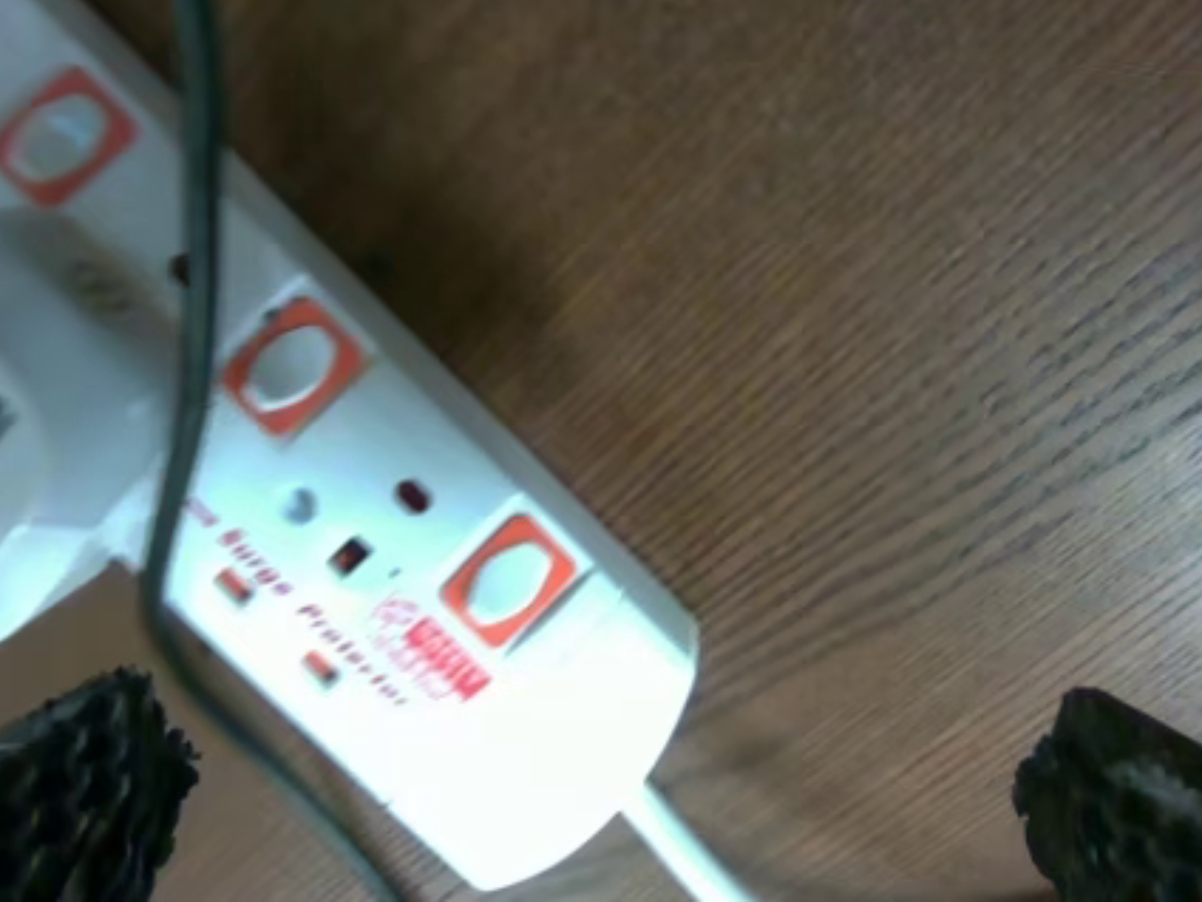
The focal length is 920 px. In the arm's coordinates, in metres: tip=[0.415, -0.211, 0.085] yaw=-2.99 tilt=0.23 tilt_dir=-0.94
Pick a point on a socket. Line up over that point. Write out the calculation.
Socket: at (367, 520)
Going straight down, the gripper lands at: (663, 458)
Offset right in the image: about -0.051 m
Offset up in the image: about -0.005 m
Image right, in the arm's axes = (cos(yaw), sin(yaw)) = (cos(-2.99), sin(-2.99)) = (-0.989, -0.151)
Image up, in the arm's axes = (-sin(yaw), cos(yaw)) = (0.151, -0.989)
Move = offset right * image right + offset up * image up = -0.051 * (-0.989, -0.151) + (-0.005) * (0.151, -0.989) = (0.050, 0.013) m
Target = tip + move = (0.415, -0.211) + (0.050, 0.013) = (0.465, -0.198) m
Distance to move = sqrt(0.050^2 + 0.013^2) = 0.052 m
Already lined up (within 0.02 m)? 0.052 >= 0.02, so no
